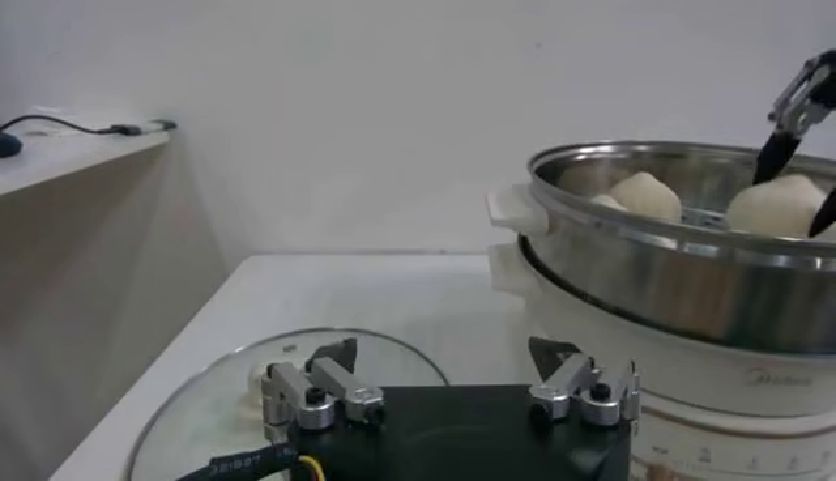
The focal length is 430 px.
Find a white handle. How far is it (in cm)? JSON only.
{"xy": [517, 215], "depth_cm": 34.5}
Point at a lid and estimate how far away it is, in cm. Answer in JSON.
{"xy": [204, 425], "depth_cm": 38.9}
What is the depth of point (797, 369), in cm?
25.5
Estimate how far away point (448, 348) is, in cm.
49.3
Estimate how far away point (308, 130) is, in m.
0.647
